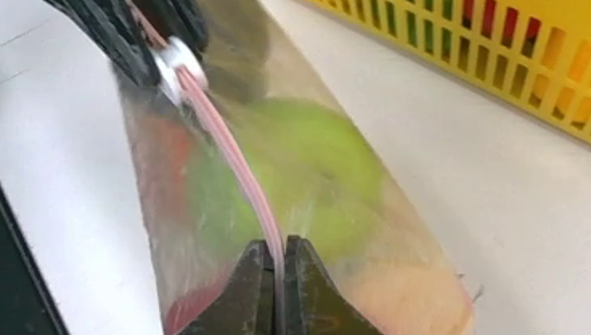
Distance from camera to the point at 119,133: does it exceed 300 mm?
yes
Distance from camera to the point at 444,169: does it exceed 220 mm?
yes
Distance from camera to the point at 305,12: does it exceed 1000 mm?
no
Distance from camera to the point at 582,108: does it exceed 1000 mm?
no
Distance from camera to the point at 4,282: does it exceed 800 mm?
no
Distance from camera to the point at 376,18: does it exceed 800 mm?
no
